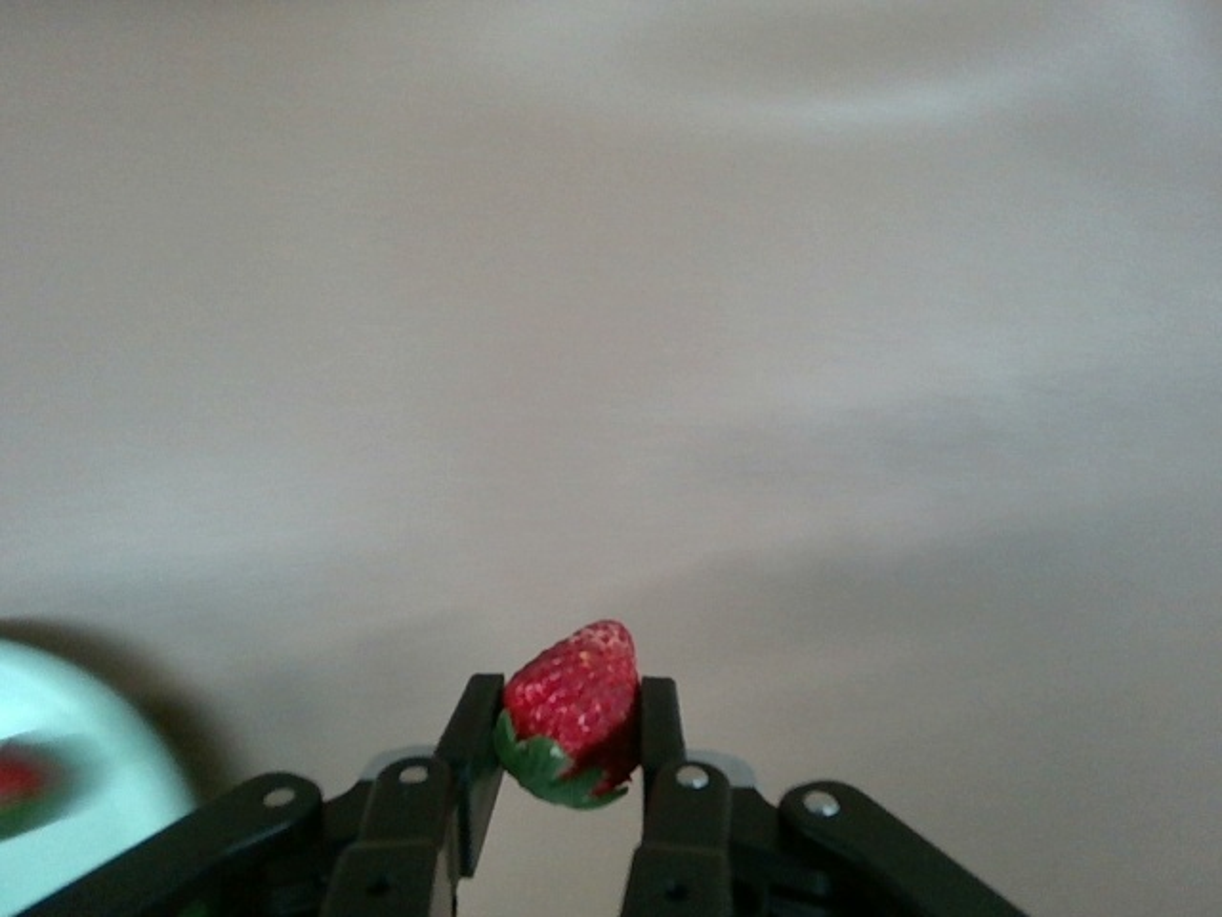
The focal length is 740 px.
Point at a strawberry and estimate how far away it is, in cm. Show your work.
Pixel: (566, 736)
Edge pixels: (567, 639), (567, 805)
Apparent size = 805 - 639 = 166 px
Real size ~ 3.2 cm
Depth = focal length * real size / apparent size = 740 * 3.2 / 166 = 14.3 cm
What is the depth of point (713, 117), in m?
0.317
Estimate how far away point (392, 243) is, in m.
0.306
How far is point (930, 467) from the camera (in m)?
0.315
